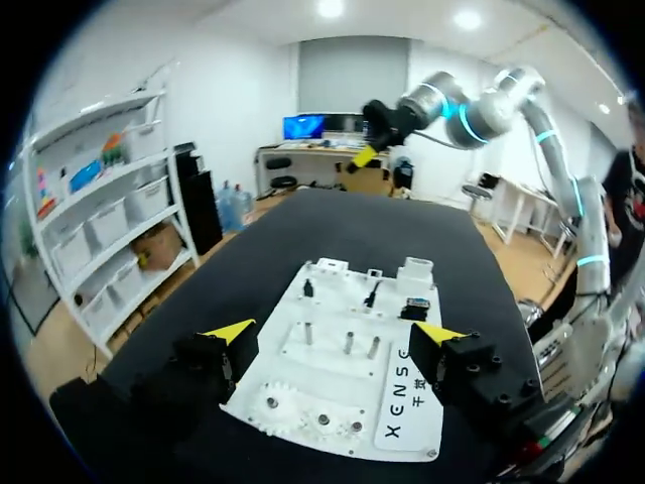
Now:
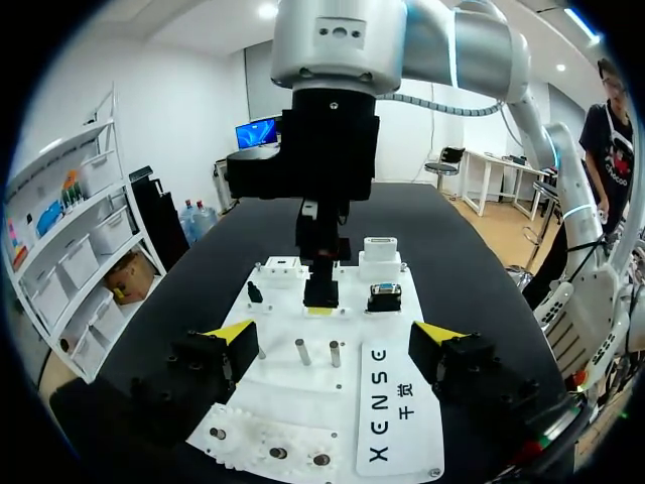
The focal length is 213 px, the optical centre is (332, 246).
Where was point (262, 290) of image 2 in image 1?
[315, 287]
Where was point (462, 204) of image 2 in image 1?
[490, 230]
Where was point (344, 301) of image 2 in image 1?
[380, 307]
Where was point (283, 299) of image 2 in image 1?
[330, 297]
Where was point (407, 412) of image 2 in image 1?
[419, 401]
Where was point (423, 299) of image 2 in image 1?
[444, 315]
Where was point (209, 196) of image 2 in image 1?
[247, 180]
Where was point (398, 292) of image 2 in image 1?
[427, 307]
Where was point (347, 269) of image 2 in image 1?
[386, 280]
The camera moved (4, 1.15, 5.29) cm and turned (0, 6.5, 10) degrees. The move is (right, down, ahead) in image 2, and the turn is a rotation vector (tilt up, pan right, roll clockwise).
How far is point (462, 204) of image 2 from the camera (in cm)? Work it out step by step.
Same point in image 1: (490, 230)
Lens distortion: too large to triangulate
Depth by eye: about 235.0 cm
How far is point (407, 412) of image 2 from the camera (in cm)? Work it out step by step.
Same point in image 1: (419, 401)
Lens distortion: too large to triangulate
Depth by eye: about 13.5 cm
